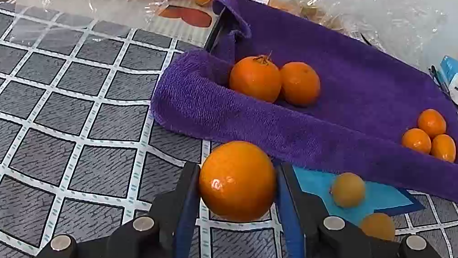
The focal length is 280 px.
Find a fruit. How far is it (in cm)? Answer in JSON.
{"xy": [238, 182], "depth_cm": 10.3}
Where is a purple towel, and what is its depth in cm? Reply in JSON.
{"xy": [374, 96], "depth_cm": 31.5}
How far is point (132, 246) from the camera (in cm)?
6.5
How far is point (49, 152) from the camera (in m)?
0.14
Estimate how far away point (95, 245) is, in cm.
6.8
